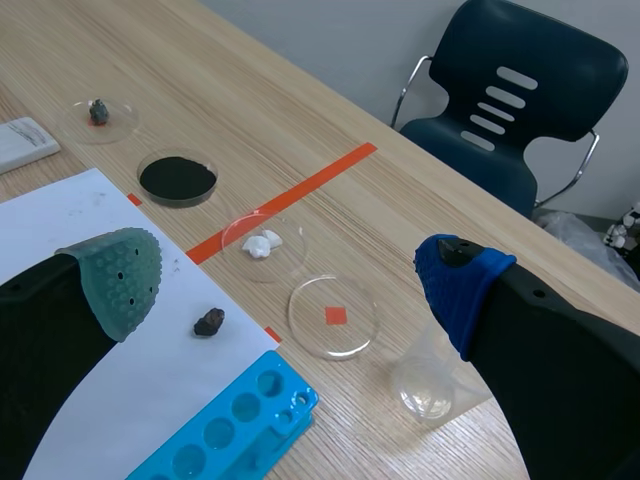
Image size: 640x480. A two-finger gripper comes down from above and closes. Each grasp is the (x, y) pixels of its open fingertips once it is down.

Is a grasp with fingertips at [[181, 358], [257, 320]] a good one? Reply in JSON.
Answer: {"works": false, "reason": "slips"}

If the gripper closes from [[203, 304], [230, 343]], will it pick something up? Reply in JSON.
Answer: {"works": true}

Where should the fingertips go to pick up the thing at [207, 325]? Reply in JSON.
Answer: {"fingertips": [[198, 311], [224, 342]]}

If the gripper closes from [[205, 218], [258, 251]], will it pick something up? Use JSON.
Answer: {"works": false, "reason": "finger_hits_object"}

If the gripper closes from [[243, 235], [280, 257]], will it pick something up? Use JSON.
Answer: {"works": true}

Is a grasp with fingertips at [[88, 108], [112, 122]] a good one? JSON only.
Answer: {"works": true}

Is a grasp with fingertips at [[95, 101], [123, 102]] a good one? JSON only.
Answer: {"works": false, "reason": "misses"}

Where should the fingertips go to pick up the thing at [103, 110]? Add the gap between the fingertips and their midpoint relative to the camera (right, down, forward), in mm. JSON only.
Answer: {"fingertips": [[81, 117], [117, 114]], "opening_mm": 41, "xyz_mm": [-287, -155, 491]}

